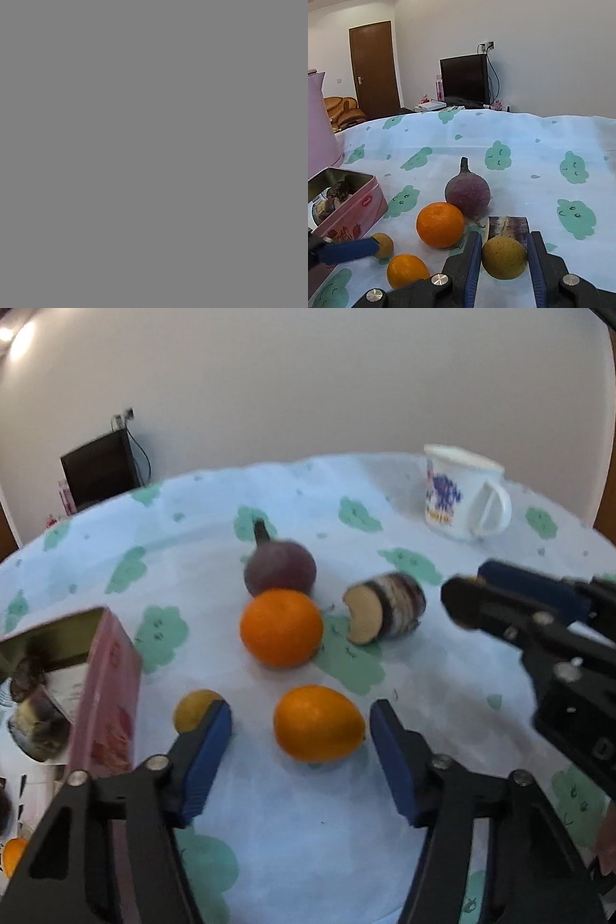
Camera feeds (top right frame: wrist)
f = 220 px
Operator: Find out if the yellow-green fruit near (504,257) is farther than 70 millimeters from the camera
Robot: Yes
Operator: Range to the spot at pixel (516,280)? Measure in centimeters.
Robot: 15.2 centimeters
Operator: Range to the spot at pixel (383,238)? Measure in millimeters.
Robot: 194 millimeters
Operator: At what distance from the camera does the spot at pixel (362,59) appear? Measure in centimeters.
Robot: 371.2 centimeters
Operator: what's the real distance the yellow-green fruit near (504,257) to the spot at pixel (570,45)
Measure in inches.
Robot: 54.7 inches
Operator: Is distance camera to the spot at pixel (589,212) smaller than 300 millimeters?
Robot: Yes
